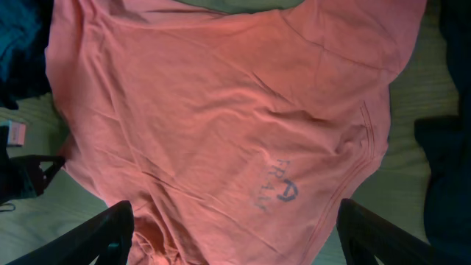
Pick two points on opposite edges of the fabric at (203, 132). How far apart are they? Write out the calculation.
Real span ≈ 56.7 cm
Edge pixels: (71, 132), (387, 132)
Span in pixels = 387 − 71 = 316 px
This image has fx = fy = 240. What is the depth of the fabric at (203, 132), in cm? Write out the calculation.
Distance = focal length × real span / span in pixels = 240 × 56.7 / 316 = 43.1 cm
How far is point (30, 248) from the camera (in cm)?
52.5
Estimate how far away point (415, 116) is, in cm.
33.0
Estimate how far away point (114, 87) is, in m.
0.450
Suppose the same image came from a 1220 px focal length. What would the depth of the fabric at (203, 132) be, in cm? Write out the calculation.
Distance = focal length × real span / span in pixels = 1220 × 56.7 / 316 = 218.9 cm
